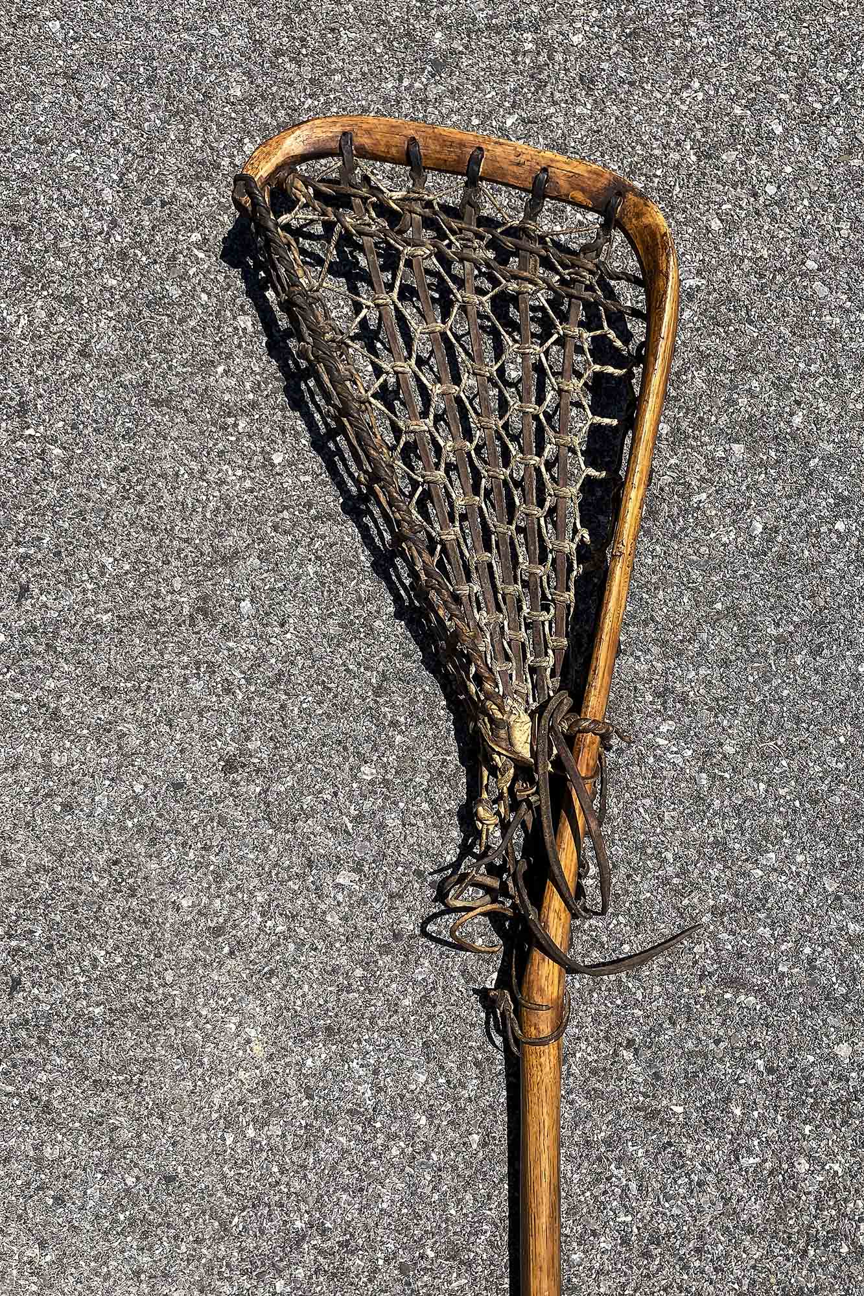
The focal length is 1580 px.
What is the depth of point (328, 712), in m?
1.019
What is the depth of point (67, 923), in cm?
99.7
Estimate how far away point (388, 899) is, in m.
1.016
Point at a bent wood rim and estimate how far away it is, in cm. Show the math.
Pixel: (649, 407)
Edge pixels: (487, 135), (558, 1009)
Size in pixels = √((558 - 487)² + (1009 - 135)²) = 877 px
True size ≈ 52.7 cm
Distance = focal length · true size / size in pixels = 1580 · 52.7 / 877 = 94.9 cm
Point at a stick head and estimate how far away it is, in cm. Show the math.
Pixel: (480, 396)
Edge pixels: (415, 124), (603, 908)
Size in pixels = √((603 - 415)² + (908 - 124)²) = 806 px
True size ≈ 49.1 cm
Distance = focal length · true size / size in pixels = 1580 · 49.1 / 806 = 96.3 cm
